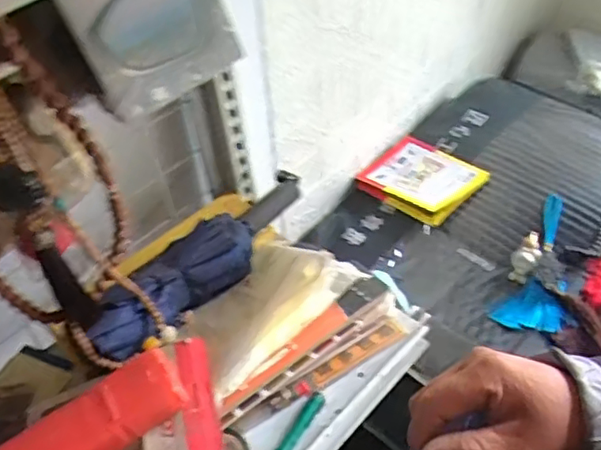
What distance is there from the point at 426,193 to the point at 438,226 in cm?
7.7

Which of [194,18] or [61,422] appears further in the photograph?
[61,422]

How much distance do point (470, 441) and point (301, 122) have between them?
68.0 centimetres

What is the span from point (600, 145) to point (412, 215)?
0.355 metres

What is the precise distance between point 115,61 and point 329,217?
0.729m

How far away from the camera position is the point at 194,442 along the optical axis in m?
0.546

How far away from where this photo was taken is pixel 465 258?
3.340 ft

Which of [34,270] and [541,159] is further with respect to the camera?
[541,159]

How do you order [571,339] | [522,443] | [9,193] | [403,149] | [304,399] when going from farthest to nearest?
[403,149], [571,339], [304,399], [9,193], [522,443]

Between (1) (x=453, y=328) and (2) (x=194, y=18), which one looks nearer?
(2) (x=194, y=18)

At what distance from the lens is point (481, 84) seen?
1249mm

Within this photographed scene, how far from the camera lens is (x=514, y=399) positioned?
38.2 cm

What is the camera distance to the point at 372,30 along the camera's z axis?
39.18 inches

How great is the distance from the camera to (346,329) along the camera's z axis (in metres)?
0.664

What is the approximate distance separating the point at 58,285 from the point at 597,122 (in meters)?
1.013

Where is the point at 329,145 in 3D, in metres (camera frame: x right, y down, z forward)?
(0.050, -0.139, 1.070)

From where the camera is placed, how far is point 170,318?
0.670 m

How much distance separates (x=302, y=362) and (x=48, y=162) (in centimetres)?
31.9

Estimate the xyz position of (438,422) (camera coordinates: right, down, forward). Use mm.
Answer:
(89, 128, 397)

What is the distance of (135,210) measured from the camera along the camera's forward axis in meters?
0.723

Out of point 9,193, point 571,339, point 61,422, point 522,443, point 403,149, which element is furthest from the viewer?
point 403,149

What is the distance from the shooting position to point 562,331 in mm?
893

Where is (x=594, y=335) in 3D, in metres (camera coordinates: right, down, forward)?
(0.426, 0.160, 0.888)
